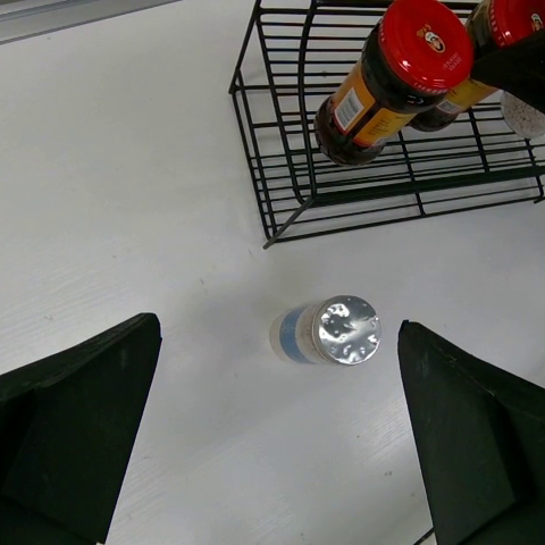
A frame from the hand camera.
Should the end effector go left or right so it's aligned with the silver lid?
That's right.
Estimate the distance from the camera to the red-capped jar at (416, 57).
Close to 0.273 m.
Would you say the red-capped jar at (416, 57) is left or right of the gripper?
The red-capped jar at (416, 57)? right.
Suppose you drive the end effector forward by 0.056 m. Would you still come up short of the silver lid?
Yep
